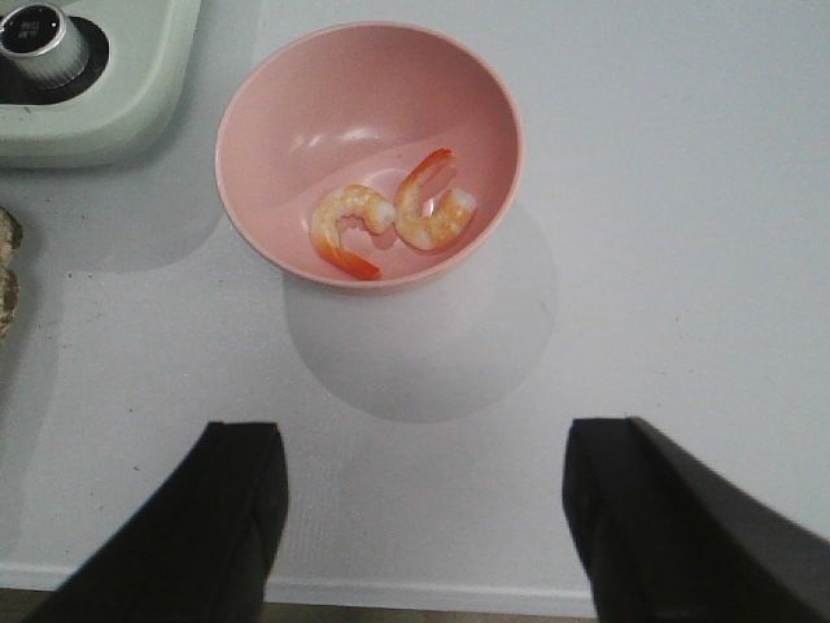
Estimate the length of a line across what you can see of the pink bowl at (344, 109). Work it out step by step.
Physical size ≈ 13.1 cm
Opposite edges: (218, 140), (519, 170)
Apparent size = √((519 - 218)² + (170 - 140)²) = 302 px
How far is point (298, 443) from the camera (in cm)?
29.3
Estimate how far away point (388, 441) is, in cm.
29.2
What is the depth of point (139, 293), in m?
0.322
